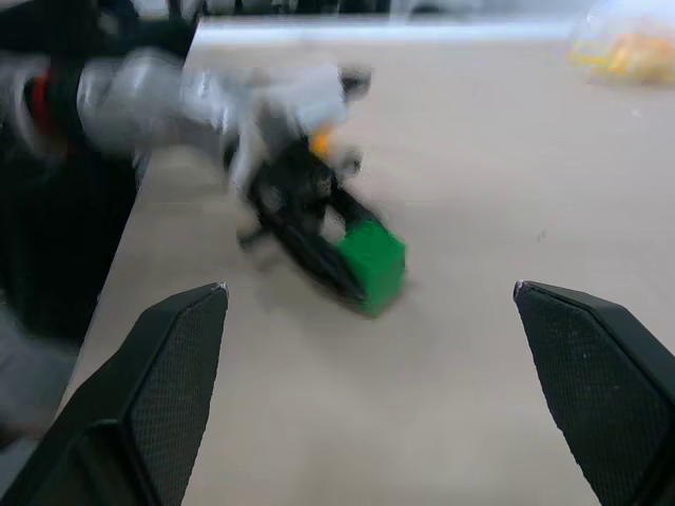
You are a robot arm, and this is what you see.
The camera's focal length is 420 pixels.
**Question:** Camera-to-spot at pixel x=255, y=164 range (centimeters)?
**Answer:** 26.3 cm

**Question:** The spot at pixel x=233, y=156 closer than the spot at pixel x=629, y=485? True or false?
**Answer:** false

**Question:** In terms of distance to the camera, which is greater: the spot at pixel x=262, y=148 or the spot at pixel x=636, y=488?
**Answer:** the spot at pixel x=262, y=148

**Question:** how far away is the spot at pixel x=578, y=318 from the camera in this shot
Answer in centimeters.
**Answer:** 7.7 cm

